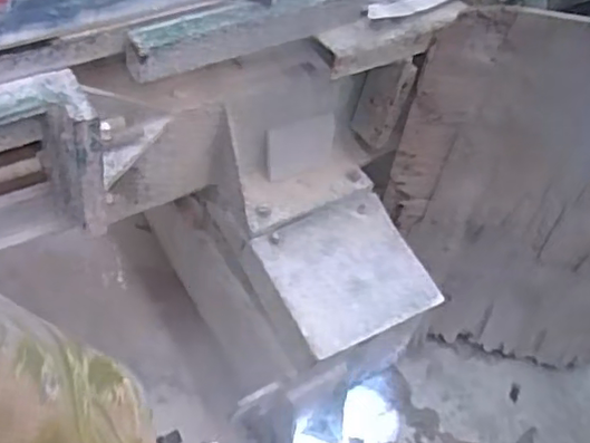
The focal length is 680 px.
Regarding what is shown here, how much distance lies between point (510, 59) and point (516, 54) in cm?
1.3

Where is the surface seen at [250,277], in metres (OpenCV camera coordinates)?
(-0.080, 0.091, 1.161)

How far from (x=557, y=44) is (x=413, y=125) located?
0.264 meters

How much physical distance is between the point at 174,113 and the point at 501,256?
28.31 inches

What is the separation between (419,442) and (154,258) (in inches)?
27.39

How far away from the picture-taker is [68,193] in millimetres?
907

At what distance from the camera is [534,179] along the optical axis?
4.050 ft

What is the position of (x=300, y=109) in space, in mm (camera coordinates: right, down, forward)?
(7, -203, 1211)

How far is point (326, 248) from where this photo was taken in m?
1.170

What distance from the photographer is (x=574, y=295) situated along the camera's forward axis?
141.4 centimetres

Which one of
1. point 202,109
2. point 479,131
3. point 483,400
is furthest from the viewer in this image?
point 483,400

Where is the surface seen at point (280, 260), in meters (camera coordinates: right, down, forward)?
(-0.028, 0.061, 1.134)

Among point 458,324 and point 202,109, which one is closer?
point 202,109

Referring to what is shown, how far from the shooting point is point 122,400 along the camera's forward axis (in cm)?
26.5

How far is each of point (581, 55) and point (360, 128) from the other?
376 mm

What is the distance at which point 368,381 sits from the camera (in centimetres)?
139.9

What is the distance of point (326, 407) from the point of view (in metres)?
1.304

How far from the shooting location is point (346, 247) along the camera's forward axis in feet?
3.882

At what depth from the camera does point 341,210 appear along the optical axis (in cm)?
121.8

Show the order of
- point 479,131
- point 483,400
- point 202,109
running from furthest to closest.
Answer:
point 483,400, point 479,131, point 202,109

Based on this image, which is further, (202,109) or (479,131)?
(479,131)

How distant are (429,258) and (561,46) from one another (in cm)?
49.7

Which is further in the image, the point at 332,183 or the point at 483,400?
the point at 483,400
